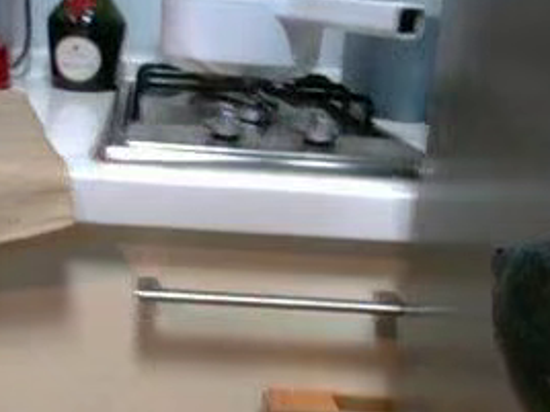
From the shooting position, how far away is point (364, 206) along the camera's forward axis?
0.60m

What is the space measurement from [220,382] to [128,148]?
0.19 meters

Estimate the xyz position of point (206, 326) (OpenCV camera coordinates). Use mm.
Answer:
(-53, 90, 624)

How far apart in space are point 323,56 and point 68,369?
2.295ft

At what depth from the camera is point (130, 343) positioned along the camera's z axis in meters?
0.62

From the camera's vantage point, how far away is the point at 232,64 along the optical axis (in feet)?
2.88

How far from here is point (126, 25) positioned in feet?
3.29

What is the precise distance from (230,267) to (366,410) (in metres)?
0.15

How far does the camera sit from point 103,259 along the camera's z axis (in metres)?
0.60

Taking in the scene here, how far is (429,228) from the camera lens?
0.57m

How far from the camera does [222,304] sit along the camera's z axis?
609 mm

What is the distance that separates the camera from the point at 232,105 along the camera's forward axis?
792 millimetres

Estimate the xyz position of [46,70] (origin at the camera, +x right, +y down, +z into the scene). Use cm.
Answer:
(-30.4, -18.0, 107.1)

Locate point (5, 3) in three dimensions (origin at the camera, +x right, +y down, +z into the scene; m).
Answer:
(-0.309, -0.233, 0.916)

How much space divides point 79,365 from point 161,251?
0.11 meters

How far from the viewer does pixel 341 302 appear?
0.62 metres
